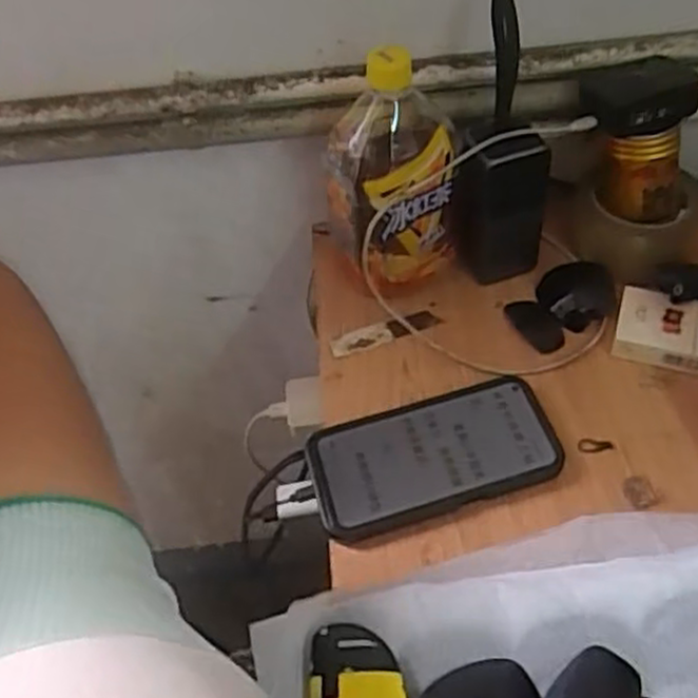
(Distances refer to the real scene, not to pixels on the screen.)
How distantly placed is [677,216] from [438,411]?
255mm

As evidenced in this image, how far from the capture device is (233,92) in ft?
1.94

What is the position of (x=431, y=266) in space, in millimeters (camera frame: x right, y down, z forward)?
(67, -68, 627)

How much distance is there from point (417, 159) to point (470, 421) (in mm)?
187

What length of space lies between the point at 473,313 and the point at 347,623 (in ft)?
1.11

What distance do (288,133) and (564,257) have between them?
251mm

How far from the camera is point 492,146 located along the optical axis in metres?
0.56

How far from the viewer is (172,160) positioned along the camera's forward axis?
2.080 feet

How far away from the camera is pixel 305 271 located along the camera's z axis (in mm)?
792

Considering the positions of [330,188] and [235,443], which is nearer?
[330,188]

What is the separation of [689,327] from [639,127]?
0.513 ft

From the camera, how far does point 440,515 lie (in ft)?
1.72

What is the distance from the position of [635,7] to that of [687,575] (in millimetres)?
507

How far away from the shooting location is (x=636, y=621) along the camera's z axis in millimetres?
355

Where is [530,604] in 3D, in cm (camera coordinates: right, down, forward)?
(8.3, 11.4, 36.4)

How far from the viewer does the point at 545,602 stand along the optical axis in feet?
1.19

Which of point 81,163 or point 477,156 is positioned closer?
point 477,156

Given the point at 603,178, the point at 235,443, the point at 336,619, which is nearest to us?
the point at 336,619

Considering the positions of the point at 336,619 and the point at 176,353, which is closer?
the point at 336,619

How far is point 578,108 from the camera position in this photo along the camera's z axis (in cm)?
58.7

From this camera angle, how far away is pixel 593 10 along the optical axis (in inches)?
26.02

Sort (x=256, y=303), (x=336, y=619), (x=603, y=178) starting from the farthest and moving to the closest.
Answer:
(x=256, y=303) > (x=603, y=178) > (x=336, y=619)

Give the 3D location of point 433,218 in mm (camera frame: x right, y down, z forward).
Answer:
(65, -100, 590)
